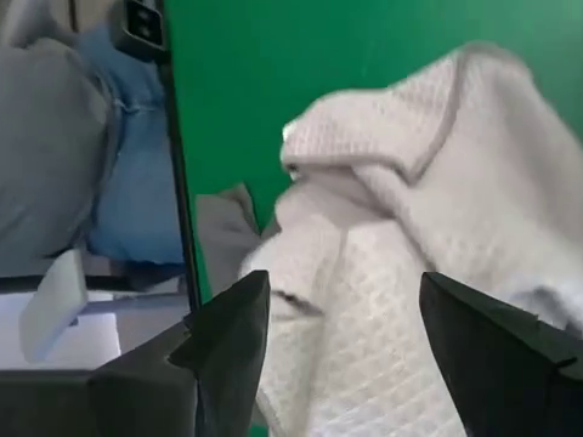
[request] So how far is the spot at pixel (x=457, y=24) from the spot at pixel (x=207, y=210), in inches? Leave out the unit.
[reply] 9.1
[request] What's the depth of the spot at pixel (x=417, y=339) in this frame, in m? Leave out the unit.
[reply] 0.200
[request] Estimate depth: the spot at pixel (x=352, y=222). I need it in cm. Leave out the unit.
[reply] 23.4
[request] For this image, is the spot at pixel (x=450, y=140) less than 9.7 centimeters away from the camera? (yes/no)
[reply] no
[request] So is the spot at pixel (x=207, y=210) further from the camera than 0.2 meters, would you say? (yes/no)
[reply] yes
